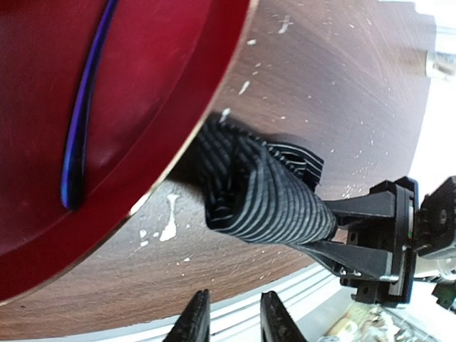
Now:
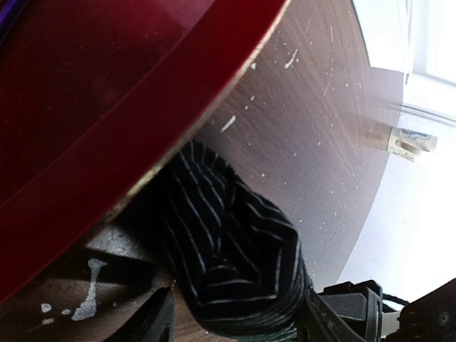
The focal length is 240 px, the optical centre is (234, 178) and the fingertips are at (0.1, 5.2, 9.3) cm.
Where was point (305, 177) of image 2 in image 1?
[326, 113]
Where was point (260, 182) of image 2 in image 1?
[282, 123]
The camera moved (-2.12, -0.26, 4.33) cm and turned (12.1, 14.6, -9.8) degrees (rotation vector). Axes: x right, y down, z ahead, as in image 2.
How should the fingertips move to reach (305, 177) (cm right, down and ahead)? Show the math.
Match in image 1: (326, 113)
Lens distortion: too large to triangulate
Depth: about 18.1 cm
Right of the camera: about 5.5 cm
Down from the camera: about 0.0 cm
Offset = (right, down, depth) - fingertips = (5.5, 0.0, 18.1) - (0.1, 5.2, 9.3) = (5.4, -5.2, 8.8) cm
Between the fingers? no
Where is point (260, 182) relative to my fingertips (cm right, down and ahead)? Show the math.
Match in image 1: (282, 123)
Lens distortion: small
Corrected for the turn = (282, 123) rotated by (-12.1, -14.6, 9.8) degrees = (224, 179)
Shift in x = 224 - 260 = -36 px
Pixels from centre = 224 - 234 = -10 px
Depth = (focal length * move right - pixels from centre * move ahead) / shift = (240 * (-2.12) - (-10) * 4.33) / (-36) = (-508.8 - (-43.3)) / (-36) = -465.5 / (-36) = 12.9 cm
Right of the camera = (x - centre x) * depth / focal length = (260 - 234) * 12.9 / 240 = 1.4 cm
Down from the camera = (y - centre y) * depth / focal length = (182 - 178) * 12.9 / 240 = 0.2 cm
Offset = (right, down, depth) - fingertips = (1.4, 0.2, 12.9) - (0.1, 5.2, 9.3) = (1.3, -5.0, 3.6) cm
Between the fingers? no
